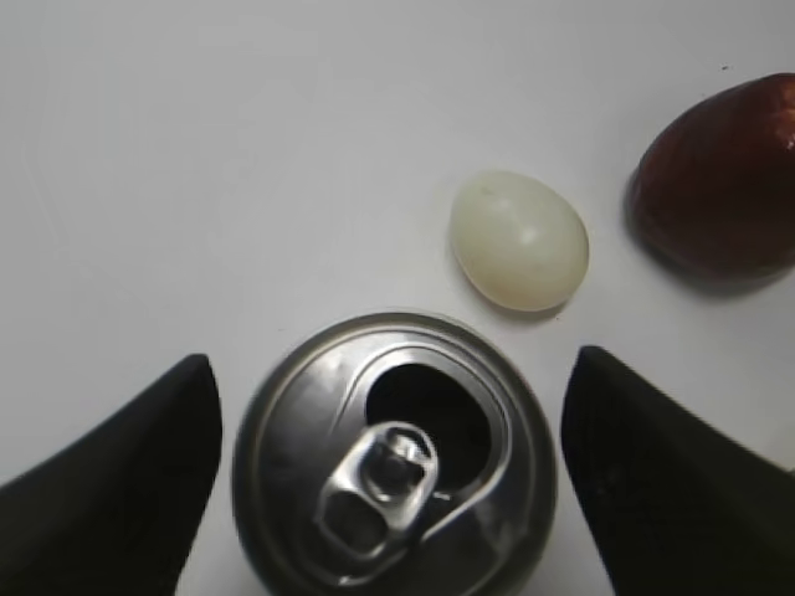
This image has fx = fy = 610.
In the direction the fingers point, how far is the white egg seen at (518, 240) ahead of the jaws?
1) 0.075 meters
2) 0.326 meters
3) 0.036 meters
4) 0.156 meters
1

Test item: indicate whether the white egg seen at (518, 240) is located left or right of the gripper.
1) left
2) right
2

